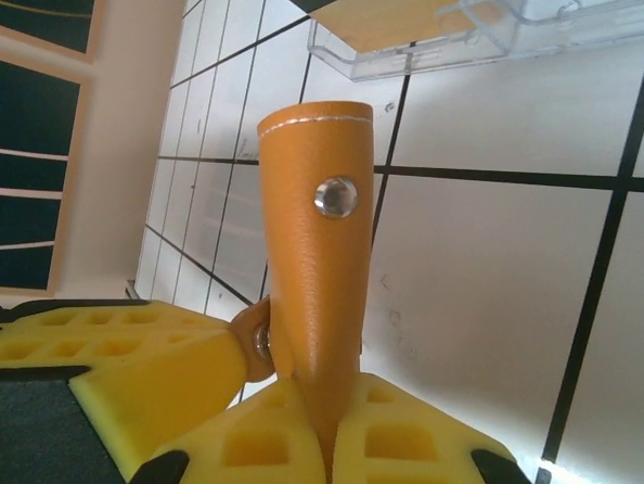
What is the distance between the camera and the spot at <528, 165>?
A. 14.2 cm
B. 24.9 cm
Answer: A
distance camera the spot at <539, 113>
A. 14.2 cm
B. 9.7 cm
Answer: A
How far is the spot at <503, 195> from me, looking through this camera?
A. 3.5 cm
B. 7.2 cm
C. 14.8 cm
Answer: C
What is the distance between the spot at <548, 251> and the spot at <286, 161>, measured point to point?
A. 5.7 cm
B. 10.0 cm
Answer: B
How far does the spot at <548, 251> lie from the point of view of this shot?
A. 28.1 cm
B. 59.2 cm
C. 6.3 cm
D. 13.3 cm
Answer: D
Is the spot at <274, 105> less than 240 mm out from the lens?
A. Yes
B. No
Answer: B
